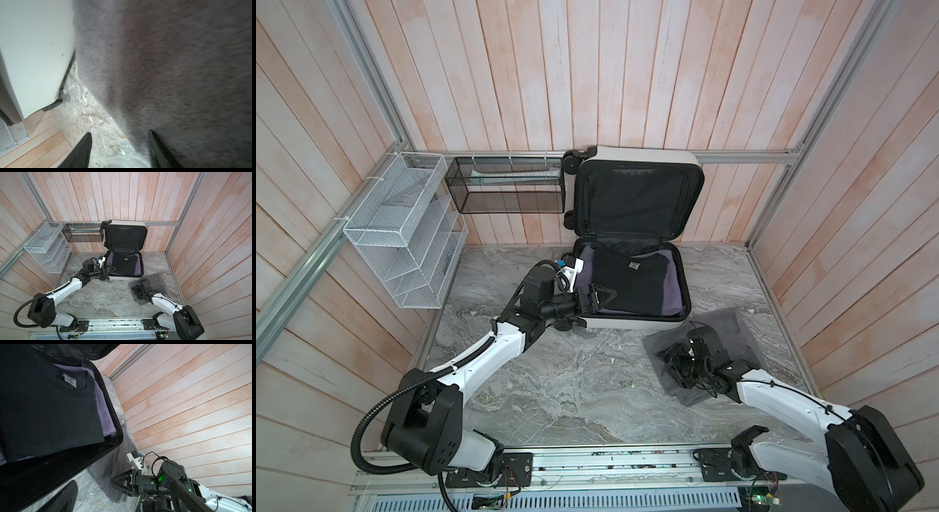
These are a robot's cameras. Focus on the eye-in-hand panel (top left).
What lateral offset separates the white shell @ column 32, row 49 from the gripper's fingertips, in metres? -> left: 0.088
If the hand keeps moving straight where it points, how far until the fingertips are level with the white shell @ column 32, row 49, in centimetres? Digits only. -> 4.2
